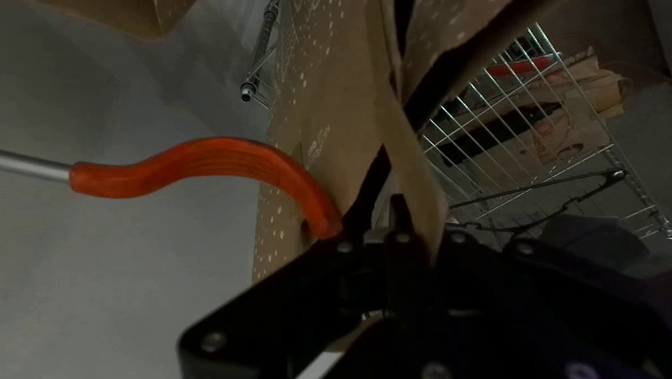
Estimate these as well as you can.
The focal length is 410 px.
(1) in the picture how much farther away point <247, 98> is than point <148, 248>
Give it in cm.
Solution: 14.6 centimeters
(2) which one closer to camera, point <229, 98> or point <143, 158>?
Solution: point <143, 158>
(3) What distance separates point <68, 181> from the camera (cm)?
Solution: 19.4 centimeters
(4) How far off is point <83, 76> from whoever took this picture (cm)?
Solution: 56.7 centimeters
